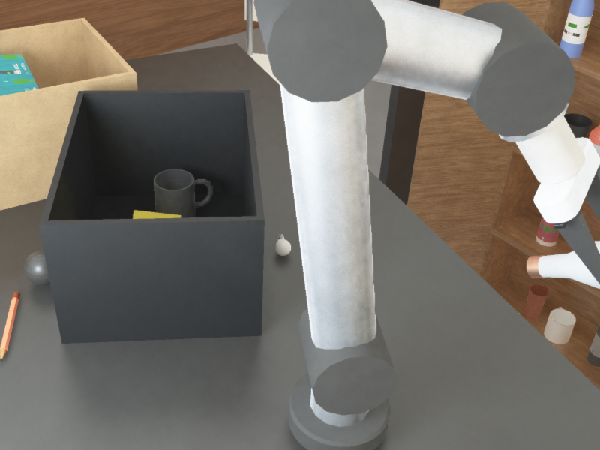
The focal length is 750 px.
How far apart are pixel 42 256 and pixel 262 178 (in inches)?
19.17

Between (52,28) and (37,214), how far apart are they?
423 mm

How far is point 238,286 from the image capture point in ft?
3.599

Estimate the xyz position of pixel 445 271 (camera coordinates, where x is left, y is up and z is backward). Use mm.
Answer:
(-254, -82, -1309)

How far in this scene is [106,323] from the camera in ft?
3.649

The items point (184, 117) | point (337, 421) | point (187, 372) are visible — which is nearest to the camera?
point (337, 421)

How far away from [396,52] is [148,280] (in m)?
0.542

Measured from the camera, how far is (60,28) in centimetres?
156.4

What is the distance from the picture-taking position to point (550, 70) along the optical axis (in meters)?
0.750

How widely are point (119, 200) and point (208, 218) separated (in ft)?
1.506

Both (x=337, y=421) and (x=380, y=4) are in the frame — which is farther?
(x=337, y=421)

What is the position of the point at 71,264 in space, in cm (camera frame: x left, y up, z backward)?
(31.6, -5.5, -104.1)

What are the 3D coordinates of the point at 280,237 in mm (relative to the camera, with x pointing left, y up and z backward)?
(35, -22, -1332)

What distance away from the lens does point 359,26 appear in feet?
2.100

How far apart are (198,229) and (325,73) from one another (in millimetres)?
426

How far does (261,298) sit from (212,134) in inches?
15.74

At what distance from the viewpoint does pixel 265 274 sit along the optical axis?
4.200ft

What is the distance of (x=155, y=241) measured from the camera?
1.032m

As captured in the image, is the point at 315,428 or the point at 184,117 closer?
the point at 315,428

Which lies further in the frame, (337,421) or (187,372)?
(187,372)

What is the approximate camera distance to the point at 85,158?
131.0cm

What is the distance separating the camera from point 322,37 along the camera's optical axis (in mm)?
641

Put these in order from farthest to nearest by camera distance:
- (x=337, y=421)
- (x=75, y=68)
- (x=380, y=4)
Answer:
(x=75, y=68) > (x=337, y=421) > (x=380, y=4)
